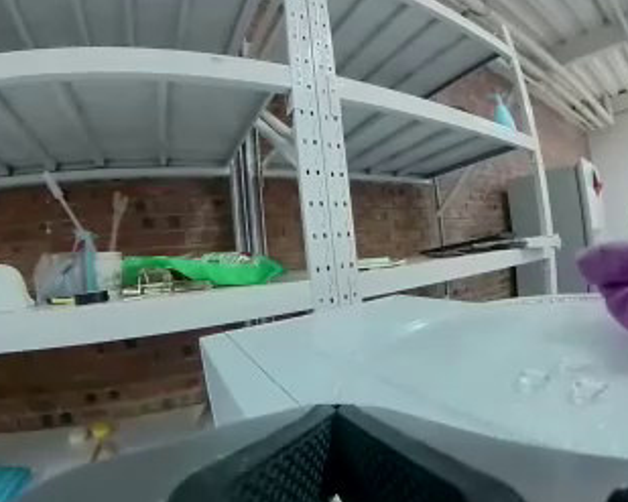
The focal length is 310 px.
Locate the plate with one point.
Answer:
(576,387)

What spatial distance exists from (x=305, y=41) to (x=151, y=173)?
67.4 cm

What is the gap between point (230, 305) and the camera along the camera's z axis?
47.9 cm

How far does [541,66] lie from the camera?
207.9 cm

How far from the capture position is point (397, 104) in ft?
2.25

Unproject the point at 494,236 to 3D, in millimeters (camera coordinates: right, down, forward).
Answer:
(677, -57, 1045)

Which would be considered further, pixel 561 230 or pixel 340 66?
pixel 561 230

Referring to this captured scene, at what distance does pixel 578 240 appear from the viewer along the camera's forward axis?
1.51 meters

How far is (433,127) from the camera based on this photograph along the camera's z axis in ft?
2.89

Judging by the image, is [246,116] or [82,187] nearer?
[246,116]

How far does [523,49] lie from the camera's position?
1.89 metres

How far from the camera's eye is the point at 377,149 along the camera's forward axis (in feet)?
3.57

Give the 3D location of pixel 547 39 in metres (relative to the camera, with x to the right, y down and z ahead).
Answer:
(2.199, -2.057, 2.149)

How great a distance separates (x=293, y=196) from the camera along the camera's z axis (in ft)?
4.17

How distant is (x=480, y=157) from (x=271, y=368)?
51.71 inches

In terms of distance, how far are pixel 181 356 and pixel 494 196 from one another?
7.091ft

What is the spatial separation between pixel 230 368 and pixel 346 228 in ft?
1.36

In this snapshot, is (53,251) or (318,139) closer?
(318,139)
